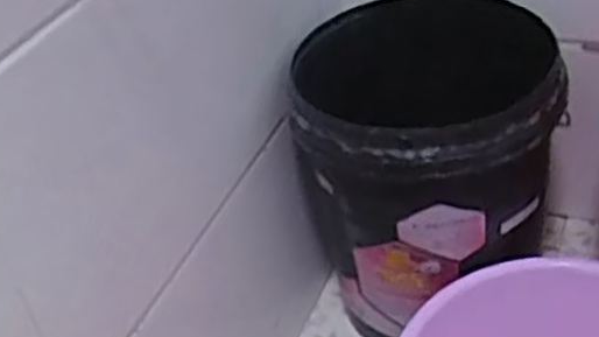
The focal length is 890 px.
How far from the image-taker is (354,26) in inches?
46.64

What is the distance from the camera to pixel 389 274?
41.80 inches

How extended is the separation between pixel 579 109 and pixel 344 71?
0.329m

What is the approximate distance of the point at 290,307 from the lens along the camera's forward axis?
3.970 ft

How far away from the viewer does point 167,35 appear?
2.918 ft

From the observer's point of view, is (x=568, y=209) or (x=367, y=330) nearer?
(x=367, y=330)

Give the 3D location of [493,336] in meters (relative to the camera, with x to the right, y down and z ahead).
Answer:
(0.223, 0.193, 1.017)

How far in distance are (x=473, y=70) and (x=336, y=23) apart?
19.9cm

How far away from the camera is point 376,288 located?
1.101 metres

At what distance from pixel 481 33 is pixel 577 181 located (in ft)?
0.970

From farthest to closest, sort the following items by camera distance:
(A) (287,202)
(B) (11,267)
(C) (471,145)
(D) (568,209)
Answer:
(D) (568,209), (A) (287,202), (C) (471,145), (B) (11,267)

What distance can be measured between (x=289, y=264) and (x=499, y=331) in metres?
0.305

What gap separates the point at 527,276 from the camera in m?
1.004

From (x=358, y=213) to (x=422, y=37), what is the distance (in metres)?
0.298

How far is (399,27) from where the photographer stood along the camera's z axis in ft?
3.888

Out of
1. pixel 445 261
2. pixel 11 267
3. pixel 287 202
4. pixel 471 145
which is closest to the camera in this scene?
pixel 11 267

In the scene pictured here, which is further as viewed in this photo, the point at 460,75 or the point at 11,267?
the point at 460,75

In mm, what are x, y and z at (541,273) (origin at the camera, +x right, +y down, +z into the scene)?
(275, 119, 1005)

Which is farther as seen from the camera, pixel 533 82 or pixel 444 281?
pixel 533 82

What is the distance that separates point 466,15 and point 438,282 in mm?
348

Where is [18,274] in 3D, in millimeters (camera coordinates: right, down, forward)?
(-217, 82, 698)

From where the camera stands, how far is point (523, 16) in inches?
42.69

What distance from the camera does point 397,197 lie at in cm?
96.1
